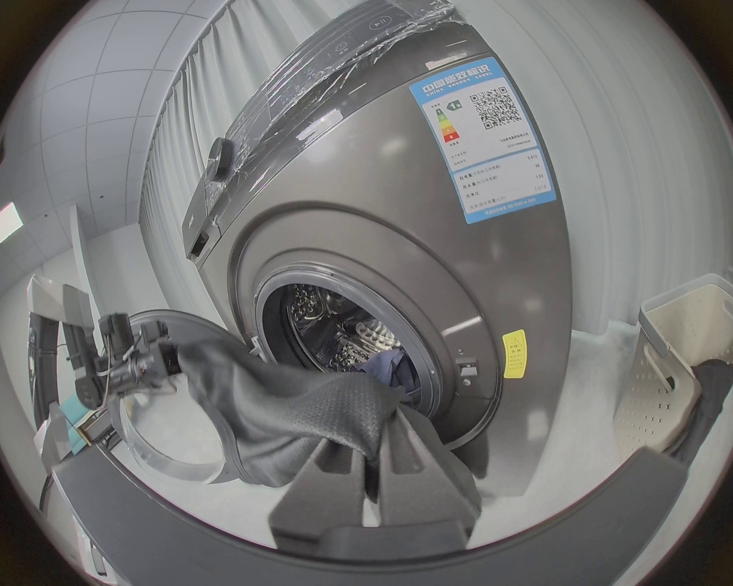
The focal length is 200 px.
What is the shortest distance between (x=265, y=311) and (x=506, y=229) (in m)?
0.33

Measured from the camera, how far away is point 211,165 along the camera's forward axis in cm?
19.1

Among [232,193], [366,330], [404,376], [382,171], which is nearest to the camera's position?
[382,171]

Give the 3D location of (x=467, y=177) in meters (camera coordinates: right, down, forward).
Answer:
(0.067, -0.077, 0.112)

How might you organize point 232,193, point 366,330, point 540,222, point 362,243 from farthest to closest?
point 366,330 > point 232,193 > point 362,243 > point 540,222

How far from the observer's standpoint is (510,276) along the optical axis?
0.412 ft

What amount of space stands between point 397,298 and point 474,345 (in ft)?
0.28

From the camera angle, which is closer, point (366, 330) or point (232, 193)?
point (232, 193)

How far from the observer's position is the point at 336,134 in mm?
133

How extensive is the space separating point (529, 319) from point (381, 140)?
0.18m

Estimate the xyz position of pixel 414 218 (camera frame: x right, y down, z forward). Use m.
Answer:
(0.035, -0.055, 0.141)

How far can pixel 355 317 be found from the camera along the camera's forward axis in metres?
0.63

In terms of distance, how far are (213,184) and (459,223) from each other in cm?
31.7

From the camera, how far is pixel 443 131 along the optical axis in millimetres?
104

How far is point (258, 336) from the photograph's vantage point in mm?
343

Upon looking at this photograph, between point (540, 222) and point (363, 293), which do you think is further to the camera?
point (363, 293)

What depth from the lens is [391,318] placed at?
0.19 meters

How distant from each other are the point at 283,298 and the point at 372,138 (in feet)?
0.98

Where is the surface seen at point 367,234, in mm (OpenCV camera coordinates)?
(1, -51, 168)

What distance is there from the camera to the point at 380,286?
0.19 m

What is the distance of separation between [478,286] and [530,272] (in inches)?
1.61

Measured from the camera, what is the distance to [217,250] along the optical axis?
28.2cm

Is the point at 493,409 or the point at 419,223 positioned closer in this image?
the point at 419,223
